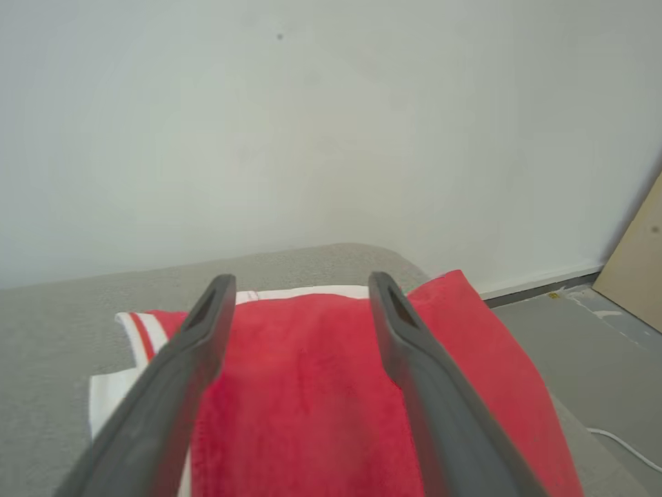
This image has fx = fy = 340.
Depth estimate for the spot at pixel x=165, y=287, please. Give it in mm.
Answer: 300 mm
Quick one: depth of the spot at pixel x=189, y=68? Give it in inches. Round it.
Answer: 15 in
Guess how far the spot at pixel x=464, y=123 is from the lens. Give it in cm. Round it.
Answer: 53 cm
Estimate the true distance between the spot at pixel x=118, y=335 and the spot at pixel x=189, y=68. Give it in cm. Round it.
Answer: 31 cm
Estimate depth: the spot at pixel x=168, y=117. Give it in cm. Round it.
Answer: 40 cm
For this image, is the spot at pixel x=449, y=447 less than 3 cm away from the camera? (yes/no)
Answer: no
